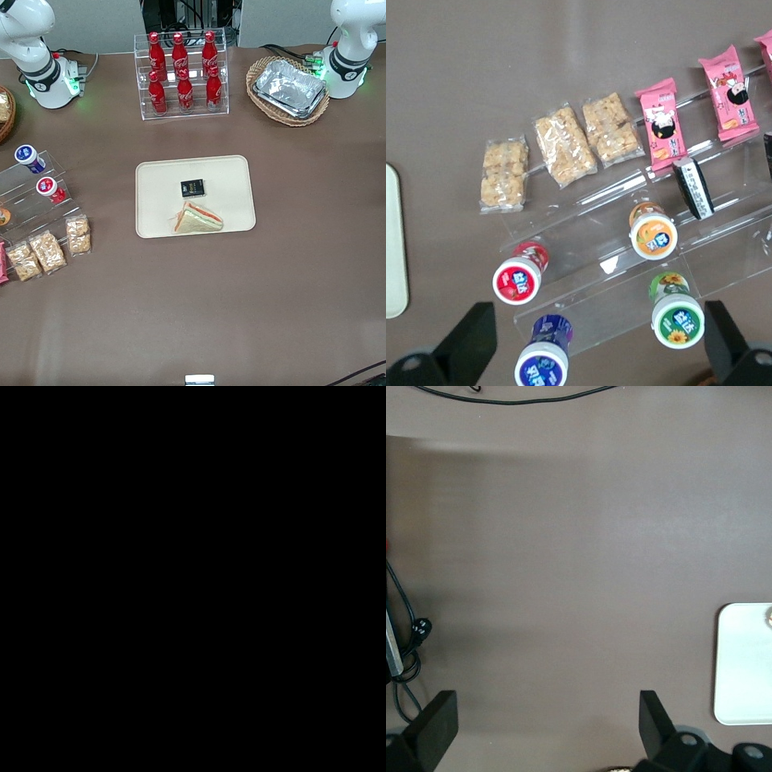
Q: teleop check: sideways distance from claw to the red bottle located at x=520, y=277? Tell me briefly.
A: Around 0.117 m left.
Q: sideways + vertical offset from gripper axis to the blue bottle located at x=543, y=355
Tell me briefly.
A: Adjust 0.077 m left and 0.154 m down.
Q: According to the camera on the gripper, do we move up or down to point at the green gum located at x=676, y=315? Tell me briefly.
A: Down, in the camera frame.
